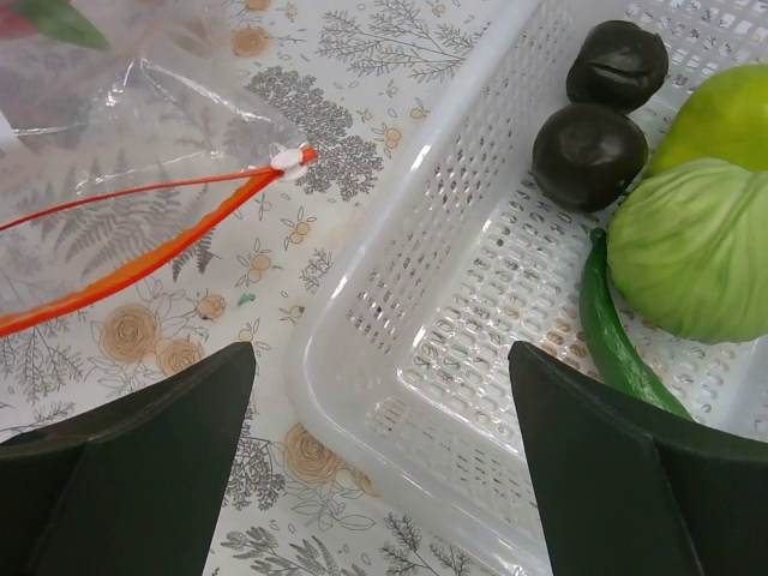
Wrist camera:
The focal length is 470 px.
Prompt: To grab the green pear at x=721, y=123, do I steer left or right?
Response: Right.

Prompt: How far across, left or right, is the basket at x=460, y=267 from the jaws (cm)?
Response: Right 5.0 cm.

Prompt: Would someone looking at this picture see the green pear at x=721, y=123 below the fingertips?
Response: No.

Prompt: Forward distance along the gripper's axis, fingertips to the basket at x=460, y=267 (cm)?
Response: 13.1 cm.

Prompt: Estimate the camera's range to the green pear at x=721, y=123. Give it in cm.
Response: 26.6 cm.

